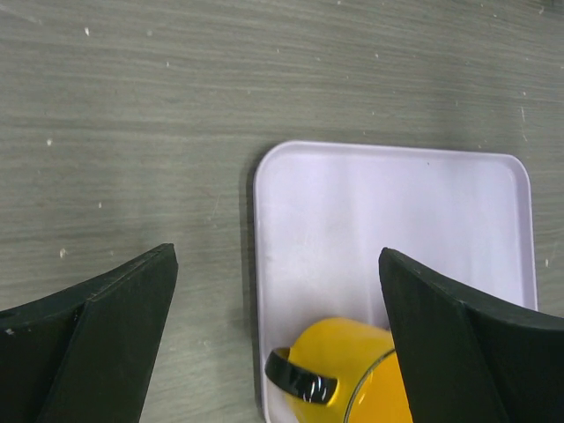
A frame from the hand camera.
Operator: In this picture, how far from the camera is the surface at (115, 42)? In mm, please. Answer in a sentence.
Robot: In camera coordinates, the surface at (115, 42) has a depth of 217 millimeters.
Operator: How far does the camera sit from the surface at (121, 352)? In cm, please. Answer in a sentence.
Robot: From the viewpoint of this photo, the surface at (121, 352) is 9.7 centimeters away.
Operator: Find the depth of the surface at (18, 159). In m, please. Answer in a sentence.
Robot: The surface at (18, 159) appears at a camera distance of 0.194 meters.
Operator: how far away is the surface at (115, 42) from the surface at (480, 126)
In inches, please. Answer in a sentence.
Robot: Measured point to point, the surface at (480, 126) and the surface at (115, 42) are 13.4 inches apart.
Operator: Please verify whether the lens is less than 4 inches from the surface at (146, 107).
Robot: no
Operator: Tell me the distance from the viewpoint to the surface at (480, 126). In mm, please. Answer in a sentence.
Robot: Looking through the camera, the surface at (480, 126) is about 354 millimeters away.
